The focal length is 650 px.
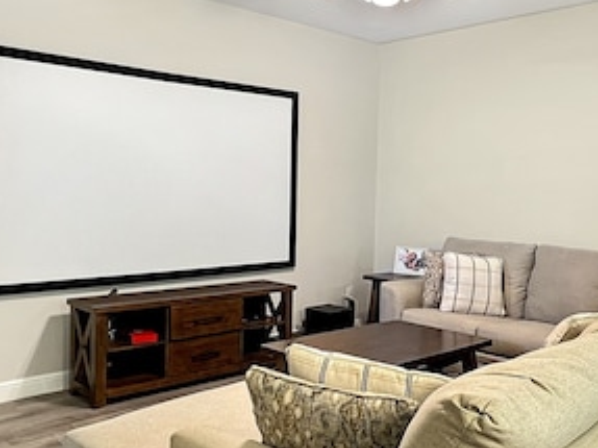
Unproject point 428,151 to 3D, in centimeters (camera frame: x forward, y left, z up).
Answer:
(547, -108, 61)

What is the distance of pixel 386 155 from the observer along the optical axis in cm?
578

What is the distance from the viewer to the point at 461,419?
1189 mm

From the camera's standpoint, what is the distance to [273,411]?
5.22 ft

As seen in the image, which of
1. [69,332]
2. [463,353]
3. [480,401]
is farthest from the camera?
[69,332]

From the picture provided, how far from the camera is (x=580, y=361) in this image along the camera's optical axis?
149 cm

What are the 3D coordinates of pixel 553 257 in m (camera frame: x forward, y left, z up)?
(4.38, -1.69, -0.22)

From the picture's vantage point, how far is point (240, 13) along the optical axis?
4727mm

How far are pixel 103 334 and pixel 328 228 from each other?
92.5 inches

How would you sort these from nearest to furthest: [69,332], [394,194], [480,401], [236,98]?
[480,401]
[69,332]
[236,98]
[394,194]

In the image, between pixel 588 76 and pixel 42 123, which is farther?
pixel 588 76

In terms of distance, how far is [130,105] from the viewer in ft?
13.6

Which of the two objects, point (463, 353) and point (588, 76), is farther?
point (588, 76)

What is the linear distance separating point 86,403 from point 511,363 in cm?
292

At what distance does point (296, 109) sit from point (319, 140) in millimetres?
379

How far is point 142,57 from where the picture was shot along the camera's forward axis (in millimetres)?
4212

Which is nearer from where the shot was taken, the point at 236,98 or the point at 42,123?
the point at 42,123

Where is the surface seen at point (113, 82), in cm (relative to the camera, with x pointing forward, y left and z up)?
(406, 116, 88)

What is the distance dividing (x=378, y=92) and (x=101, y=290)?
3.05 metres

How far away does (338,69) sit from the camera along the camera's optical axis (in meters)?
5.46

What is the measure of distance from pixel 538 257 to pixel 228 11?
9.06ft

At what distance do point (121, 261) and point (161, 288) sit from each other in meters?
0.34

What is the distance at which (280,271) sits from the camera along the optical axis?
5148mm
